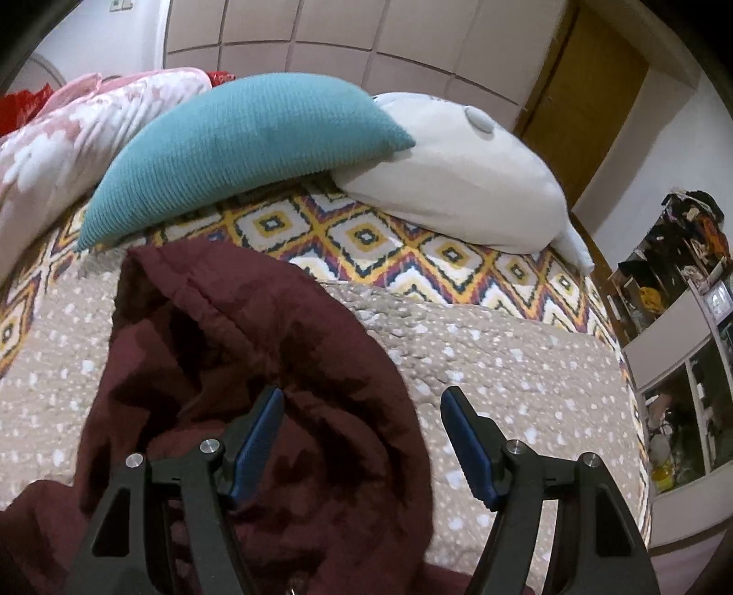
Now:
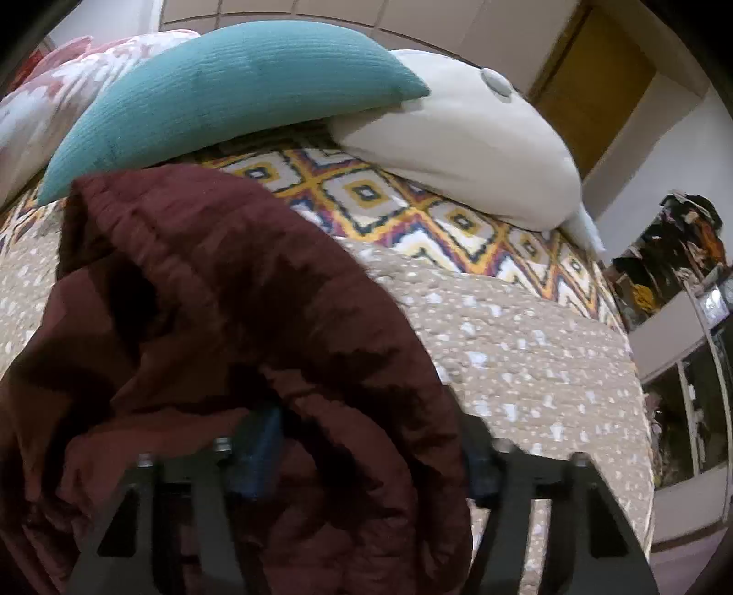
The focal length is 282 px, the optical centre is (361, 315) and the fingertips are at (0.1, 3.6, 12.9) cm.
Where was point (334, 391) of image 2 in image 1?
[335, 402]
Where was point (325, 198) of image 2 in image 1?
[331, 244]
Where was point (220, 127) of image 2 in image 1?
[237, 185]
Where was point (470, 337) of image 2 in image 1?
[450, 359]
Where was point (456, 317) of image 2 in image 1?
[438, 343]
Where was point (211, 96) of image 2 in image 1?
[228, 160]
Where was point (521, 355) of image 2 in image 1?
[497, 372]
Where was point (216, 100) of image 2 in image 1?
[232, 163]
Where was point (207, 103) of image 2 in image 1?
[224, 166]
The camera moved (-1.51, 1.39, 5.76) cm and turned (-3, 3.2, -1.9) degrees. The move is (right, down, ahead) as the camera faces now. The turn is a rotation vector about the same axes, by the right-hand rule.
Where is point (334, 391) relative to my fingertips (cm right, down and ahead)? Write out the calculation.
Same point in image 1: (335, 402)
Lens distortion: too large to triangulate
Depth by eye ≈ 8.6 cm
Right of the camera = (x - centre x) · depth / focal length = (334 - 361) · 8.6 / 282 = -0.8 cm
Down from the camera = (y - centre y) · depth / focal length = (391 - 315) · 8.6 / 282 = 2.3 cm
Offset = (right, down, depth) - fingertips = (-0.8, 2.3, 8.6) - (0.1, 3.6, 12.9) = (-0.9, -1.3, -4.3) cm
If I closed now, would that point be between the fingertips? no
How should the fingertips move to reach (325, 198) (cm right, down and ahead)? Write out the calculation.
Same point in image 1: (331, 244)
Lens distortion: too large to triangulate
Depth by eye ≈ 26.0 cm
Right of the camera ≈ -3.5 cm
Down from the camera ≈ -11.5 cm
Offset = (right, down, depth) - fingertips = (-3.5, -11.5, 26.0) - (0.1, 3.6, 12.9) = (-3.6, -15.1, 13.1) cm
If I closed now, would that point be between the fingertips? no
